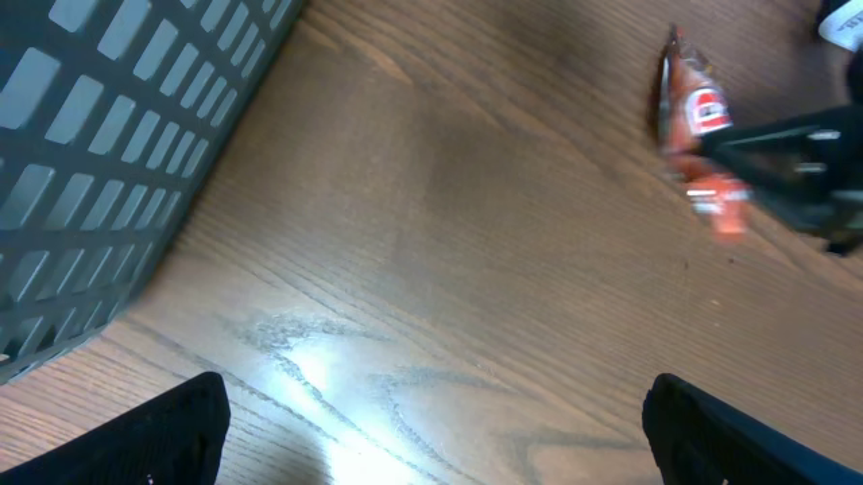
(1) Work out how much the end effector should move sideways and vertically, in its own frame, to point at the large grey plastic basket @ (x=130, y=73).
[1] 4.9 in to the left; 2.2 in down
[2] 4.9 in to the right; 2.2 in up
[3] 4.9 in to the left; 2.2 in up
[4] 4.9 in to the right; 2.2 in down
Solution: 3
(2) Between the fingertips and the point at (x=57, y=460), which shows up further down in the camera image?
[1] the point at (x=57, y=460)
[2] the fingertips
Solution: 1
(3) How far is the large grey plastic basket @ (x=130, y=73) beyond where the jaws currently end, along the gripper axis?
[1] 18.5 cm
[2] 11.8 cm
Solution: 2
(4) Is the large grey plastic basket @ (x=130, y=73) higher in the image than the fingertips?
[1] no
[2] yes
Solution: 2
